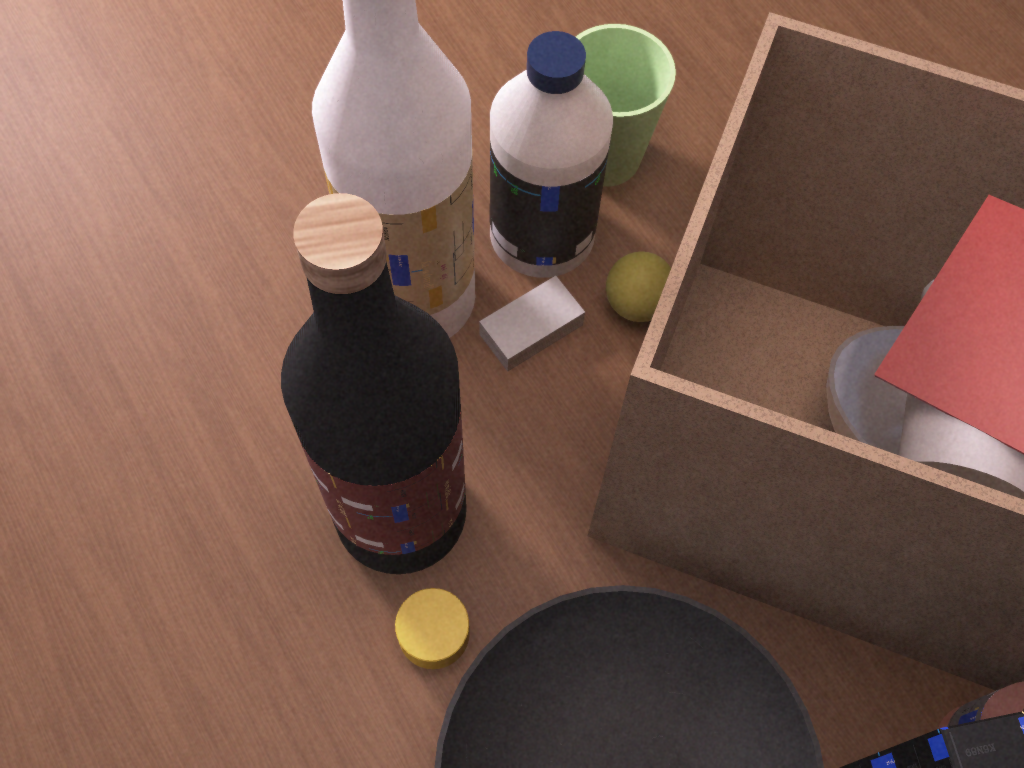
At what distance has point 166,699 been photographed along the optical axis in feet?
2.022

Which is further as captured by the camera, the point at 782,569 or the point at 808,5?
the point at 808,5

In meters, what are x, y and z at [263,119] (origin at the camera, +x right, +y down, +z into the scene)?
(-0.167, -0.178, 0.773)

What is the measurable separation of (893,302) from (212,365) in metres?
0.411

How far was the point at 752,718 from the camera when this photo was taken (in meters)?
0.597

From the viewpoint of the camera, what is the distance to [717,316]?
0.715m

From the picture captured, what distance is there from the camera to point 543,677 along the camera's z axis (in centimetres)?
61.1

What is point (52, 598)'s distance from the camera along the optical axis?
0.638 meters

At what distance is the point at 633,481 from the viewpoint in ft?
1.827

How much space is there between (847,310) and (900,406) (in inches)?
2.91

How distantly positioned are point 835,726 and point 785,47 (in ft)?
1.157

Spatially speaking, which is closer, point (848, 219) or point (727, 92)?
point (848, 219)

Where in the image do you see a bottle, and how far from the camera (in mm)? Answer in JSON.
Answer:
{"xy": [374, 396], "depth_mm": 455}

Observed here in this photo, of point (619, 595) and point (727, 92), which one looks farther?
point (727, 92)

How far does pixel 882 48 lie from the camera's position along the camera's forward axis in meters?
0.528

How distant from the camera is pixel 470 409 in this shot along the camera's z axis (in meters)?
0.689

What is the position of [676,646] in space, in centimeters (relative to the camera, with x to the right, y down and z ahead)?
(8.7, 13.9, 61.2)

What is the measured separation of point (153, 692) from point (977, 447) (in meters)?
0.435

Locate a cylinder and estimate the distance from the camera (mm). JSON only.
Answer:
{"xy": [432, 628], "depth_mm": 612}
